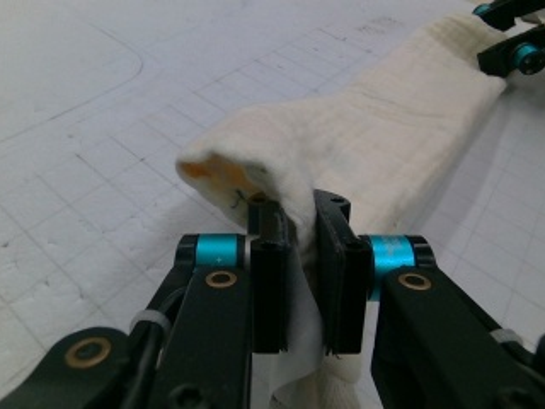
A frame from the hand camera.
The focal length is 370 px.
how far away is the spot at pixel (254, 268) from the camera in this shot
7.9cm.

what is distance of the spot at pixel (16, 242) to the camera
Roughly 14.2cm from the viewpoint.

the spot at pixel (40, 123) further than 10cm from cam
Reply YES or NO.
YES

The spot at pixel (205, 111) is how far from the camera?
Somewhere near 21.1cm.

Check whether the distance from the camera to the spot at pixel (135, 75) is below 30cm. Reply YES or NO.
YES

